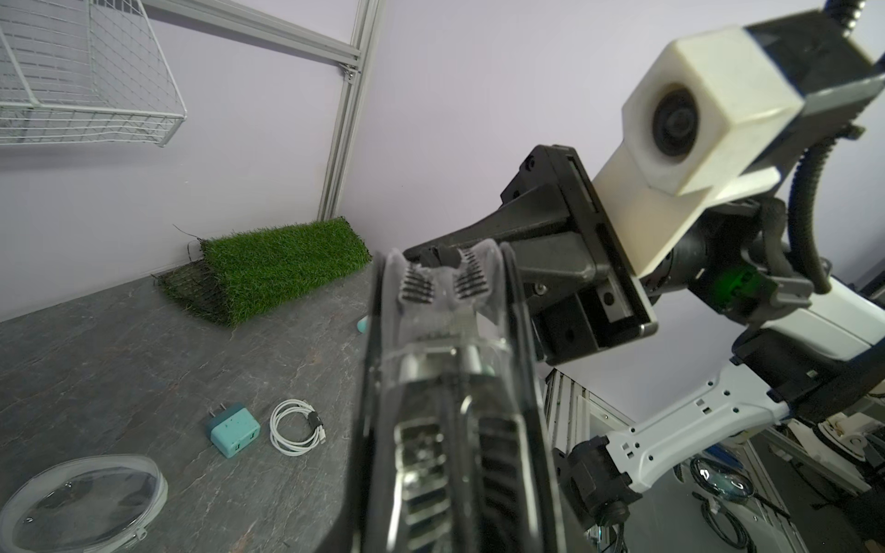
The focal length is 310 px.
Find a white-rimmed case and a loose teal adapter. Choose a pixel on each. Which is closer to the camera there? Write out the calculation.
White-rimmed case: pixel (86, 498), depth ≈ 30.6 cm
Loose teal adapter: pixel (234, 429), depth ≈ 38.1 cm
Comparison: 30.6 < 38.1
Closer: white-rimmed case
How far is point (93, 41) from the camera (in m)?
0.35
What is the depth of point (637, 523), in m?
0.53
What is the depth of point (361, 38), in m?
0.67
